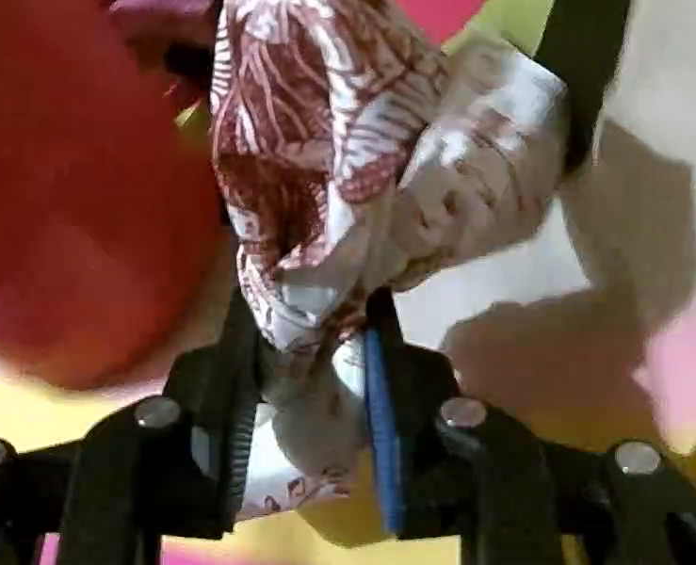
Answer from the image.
farther from viewpoint pixel 324,467 vs pixel 259,78 ... pixel 324,467
measured depth of pixel 302,212 (centimetres) ... 9.6
pixel 384,327–pixel 324,467 distance (centimetres) ... 3.3
distance camera to pixel 277,282 (centimetres) ... 9.8
